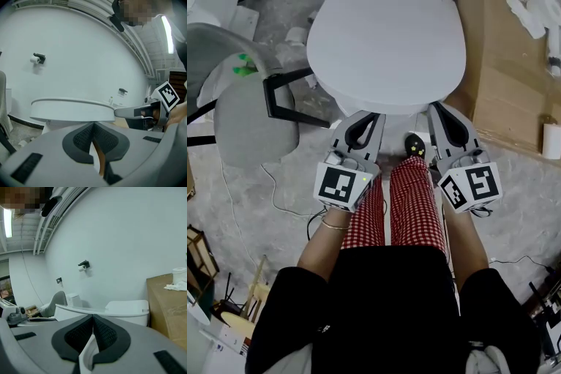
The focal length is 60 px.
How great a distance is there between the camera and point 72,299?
1.029 metres

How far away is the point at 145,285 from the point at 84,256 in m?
0.958

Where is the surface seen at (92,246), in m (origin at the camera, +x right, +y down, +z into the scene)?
(-0.019, -0.521, 0.904)

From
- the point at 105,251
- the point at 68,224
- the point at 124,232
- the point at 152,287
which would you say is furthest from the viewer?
the point at 68,224

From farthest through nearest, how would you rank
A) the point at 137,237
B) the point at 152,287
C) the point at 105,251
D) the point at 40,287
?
the point at 40,287 > the point at 105,251 > the point at 137,237 > the point at 152,287

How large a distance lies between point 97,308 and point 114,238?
112.9 cm

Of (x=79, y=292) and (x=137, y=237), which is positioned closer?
(x=137, y=237)

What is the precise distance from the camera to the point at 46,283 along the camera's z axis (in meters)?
2.235

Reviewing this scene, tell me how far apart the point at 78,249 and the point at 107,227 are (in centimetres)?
62.2

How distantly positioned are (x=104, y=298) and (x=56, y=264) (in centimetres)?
163.4

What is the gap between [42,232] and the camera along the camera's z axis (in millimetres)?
1342

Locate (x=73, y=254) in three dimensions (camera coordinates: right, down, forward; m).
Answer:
(-0.394, -0.523, 1.188)

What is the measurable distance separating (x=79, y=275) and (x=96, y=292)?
453mm

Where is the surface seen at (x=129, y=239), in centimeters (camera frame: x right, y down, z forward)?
(40.1, -45.7, 60.1)

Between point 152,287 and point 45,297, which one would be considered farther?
point 45,297

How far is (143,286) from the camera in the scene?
615 millimetres

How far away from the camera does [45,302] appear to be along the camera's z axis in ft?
6.701

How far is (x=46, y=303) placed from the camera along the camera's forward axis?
2.073 meters

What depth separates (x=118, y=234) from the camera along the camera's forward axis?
25.71 inches

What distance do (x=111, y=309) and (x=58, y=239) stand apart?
1999 millimetres

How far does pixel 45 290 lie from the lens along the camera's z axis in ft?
7.075

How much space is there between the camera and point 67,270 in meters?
1.437
